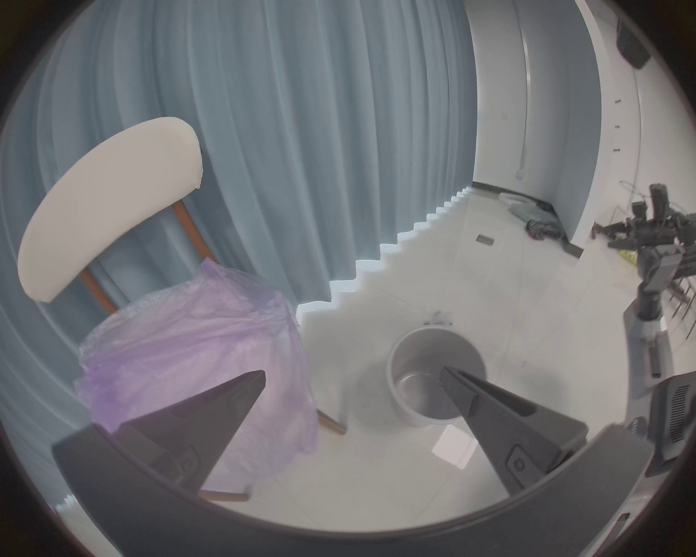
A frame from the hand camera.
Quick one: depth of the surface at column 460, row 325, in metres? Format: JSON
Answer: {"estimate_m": 0.673}
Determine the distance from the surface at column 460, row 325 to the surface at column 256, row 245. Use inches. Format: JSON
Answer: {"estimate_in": 31.5}
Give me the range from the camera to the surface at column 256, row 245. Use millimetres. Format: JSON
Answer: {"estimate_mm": 524}
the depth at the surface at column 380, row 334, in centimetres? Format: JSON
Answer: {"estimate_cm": 70.4}
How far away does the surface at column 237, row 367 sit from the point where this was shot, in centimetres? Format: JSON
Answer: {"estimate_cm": 18.6}
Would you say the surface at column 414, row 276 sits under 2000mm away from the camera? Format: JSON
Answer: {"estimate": true}
